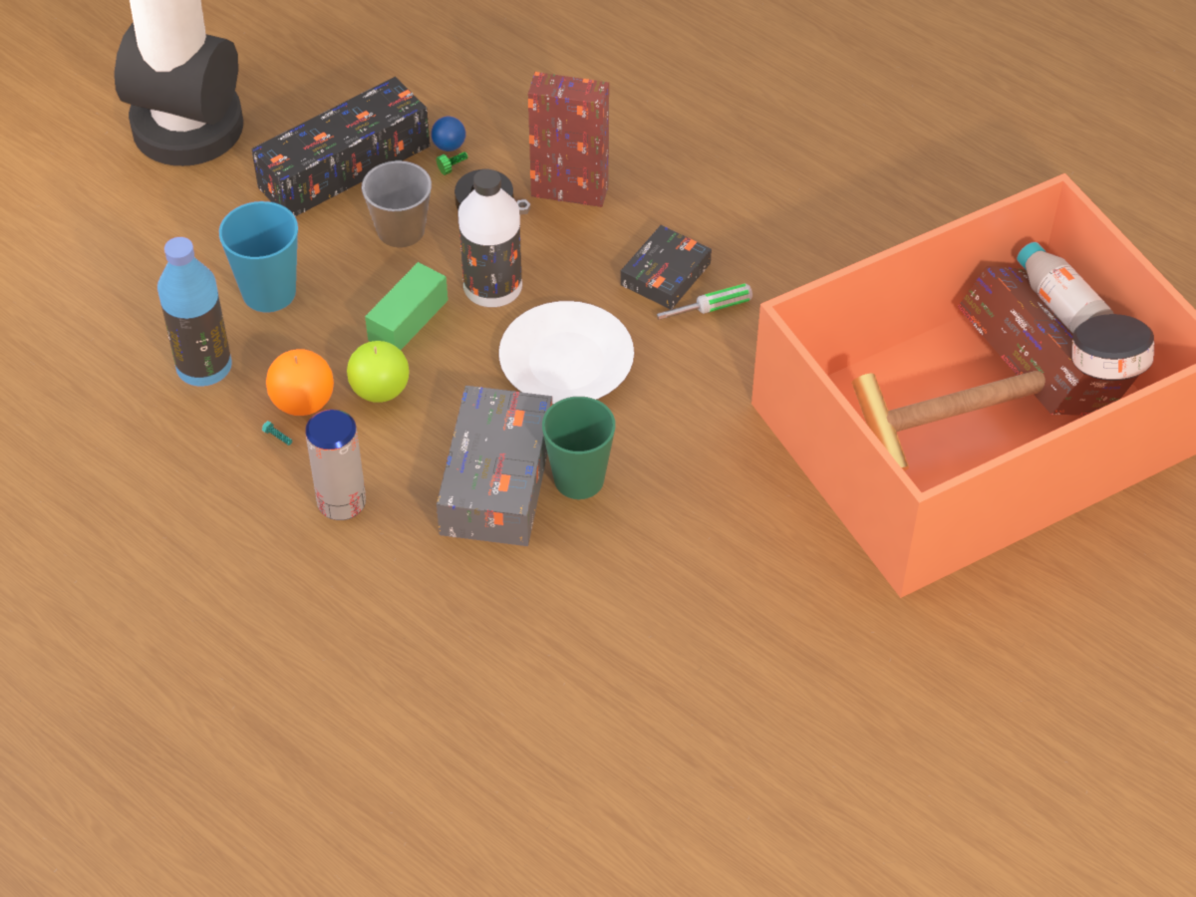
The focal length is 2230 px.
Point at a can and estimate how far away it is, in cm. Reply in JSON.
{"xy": [1112, 347], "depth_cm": 236.5}
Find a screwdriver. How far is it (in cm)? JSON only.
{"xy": [714, 301], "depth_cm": 257.9}
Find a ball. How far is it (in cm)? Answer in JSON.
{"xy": [448, 134], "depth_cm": 272.2}
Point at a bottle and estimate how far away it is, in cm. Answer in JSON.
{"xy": [1060, 287], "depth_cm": 245.7}
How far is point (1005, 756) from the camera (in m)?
2.237
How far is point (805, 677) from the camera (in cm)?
229.3
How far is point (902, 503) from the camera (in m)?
2.255
